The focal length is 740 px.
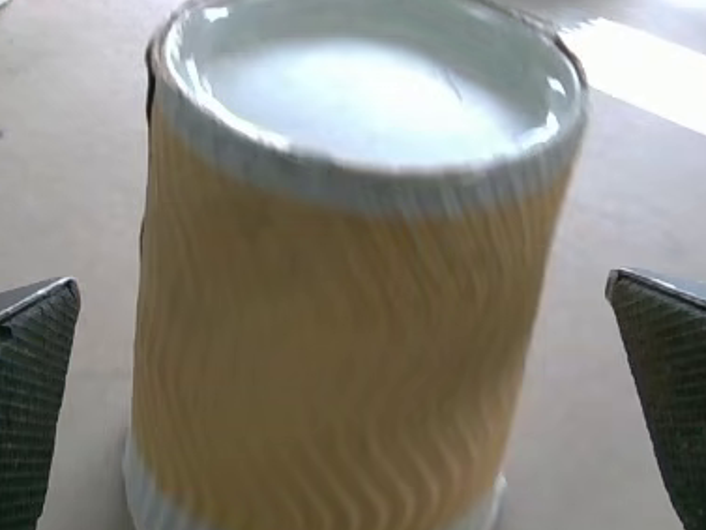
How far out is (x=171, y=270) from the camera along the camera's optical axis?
0.099 m

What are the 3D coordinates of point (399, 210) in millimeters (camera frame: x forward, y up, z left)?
(83, 6, -5)

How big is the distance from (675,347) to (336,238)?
0.041 metres

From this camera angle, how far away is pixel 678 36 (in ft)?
0.964

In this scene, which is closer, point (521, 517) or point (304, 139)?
point (304, 139)

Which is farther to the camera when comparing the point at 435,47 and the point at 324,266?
the point at 435,47

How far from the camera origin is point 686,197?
0.213 metres

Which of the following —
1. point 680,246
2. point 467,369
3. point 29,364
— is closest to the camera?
point 29,364

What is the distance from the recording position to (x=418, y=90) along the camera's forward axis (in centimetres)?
10.0

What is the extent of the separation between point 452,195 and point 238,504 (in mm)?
58

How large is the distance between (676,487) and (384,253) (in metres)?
0.043

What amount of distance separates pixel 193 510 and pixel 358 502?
2.7cm

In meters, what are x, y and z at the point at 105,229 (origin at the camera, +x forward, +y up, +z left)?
(0.177, 0.009, 0.061)

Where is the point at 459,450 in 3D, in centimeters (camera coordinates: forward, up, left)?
(11.3, -2.7, -1.5)

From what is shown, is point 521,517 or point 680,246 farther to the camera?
point 680,246

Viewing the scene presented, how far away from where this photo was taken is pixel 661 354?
3.68 inches

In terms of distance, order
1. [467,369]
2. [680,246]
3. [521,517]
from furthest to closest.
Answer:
[680,246]
[521,517]
[467,369]

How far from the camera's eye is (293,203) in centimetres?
8.4

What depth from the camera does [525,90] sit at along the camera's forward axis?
4.00 inches

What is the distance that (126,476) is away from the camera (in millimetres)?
129

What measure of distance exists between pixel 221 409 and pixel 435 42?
6.2 centimetres

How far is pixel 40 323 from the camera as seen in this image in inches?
3.31

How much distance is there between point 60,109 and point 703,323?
19.0 centimetres
